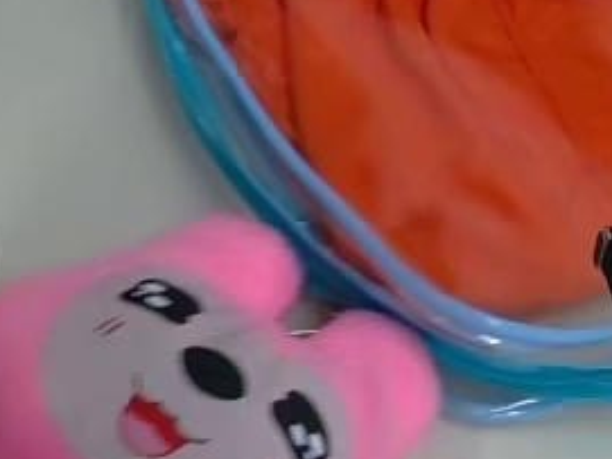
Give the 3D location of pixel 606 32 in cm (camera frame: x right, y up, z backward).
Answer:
(8.7, 5.7, -26.0)

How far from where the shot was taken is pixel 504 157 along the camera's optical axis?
236 mm

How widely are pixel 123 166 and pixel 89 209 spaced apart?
0.054 feet

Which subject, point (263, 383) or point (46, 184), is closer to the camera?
point (263, 383)

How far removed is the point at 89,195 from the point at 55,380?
0.087 meters

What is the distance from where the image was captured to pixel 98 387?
0.551 feet

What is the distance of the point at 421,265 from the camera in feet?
0.715

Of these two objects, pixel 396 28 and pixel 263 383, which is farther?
pixel 396 28

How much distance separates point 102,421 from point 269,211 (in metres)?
0.085

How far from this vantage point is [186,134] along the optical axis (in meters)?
0.256

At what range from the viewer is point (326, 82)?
0.804 ft

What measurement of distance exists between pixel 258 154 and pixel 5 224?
73 millimetres

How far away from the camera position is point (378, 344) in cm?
20.3

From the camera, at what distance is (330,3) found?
0.263 meters

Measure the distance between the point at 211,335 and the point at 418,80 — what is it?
0.348 feet

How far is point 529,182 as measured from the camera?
0.233 meters

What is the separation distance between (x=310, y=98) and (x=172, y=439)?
112 millimetres

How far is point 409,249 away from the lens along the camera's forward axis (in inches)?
8.66

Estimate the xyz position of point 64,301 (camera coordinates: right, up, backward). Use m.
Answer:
(-0.050, -0.015, -0.184)

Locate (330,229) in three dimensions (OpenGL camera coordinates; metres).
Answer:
(0.006, 0.000, -0.223)
